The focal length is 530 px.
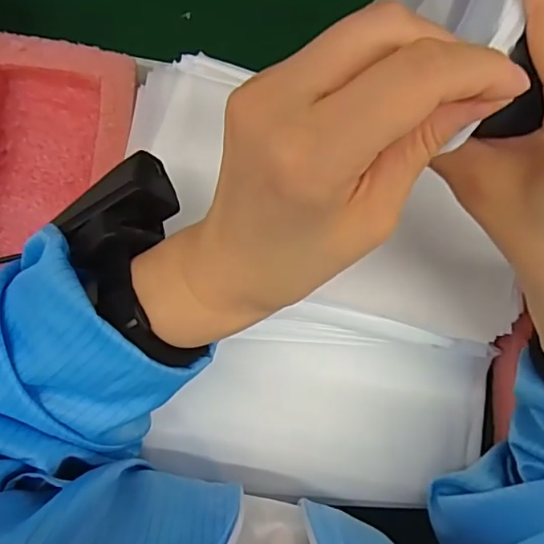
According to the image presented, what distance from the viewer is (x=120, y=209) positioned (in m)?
0.239

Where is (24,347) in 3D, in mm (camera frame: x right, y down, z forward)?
(-116, 35, 231)

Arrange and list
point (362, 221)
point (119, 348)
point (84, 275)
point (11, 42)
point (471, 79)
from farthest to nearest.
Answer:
point (11, 42)
point (84, 275)
point (119, 348)
point (362, 221)
point (471, 79)

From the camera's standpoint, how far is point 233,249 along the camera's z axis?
7.98 inches

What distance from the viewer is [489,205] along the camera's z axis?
230 mm

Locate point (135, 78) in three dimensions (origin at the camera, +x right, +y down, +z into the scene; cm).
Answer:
(-8.9, -12.3, 33.6)

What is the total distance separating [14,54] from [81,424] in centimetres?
23.1

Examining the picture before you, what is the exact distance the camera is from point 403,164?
19.3 cm

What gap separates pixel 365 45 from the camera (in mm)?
170

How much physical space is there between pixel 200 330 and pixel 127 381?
0.042 meters

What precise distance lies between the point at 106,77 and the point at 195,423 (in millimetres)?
234

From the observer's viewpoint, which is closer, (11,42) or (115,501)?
(115,501)

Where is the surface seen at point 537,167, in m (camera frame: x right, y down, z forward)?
(0.096, -0.038, 0.212)

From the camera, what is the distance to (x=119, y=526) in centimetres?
23.6

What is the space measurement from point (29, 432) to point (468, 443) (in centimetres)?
29.6

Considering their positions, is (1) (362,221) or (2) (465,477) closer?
(1) (362,221)

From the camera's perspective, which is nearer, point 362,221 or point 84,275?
point 362,221

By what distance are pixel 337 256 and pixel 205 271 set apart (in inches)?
2.10

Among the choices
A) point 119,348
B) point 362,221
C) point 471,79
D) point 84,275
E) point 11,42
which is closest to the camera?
point 471,79

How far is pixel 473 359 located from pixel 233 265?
247mm

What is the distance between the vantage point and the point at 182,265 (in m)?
0.222

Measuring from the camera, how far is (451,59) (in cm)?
16.0

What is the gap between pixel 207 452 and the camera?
356 mm
